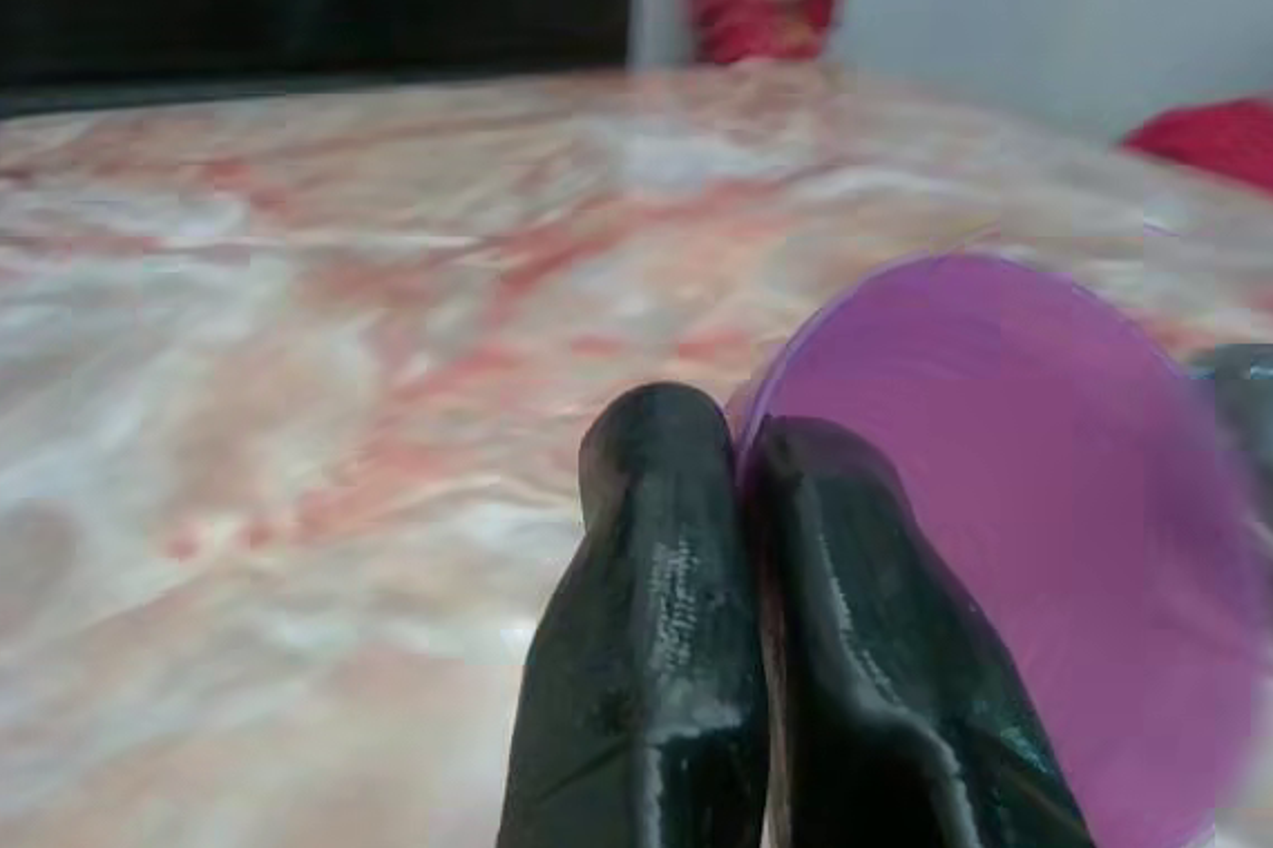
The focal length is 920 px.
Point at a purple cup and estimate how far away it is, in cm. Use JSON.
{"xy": [1077, 487], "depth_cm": 12.9}
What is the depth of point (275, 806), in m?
0.224
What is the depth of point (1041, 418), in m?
0.128
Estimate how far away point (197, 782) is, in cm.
22.8
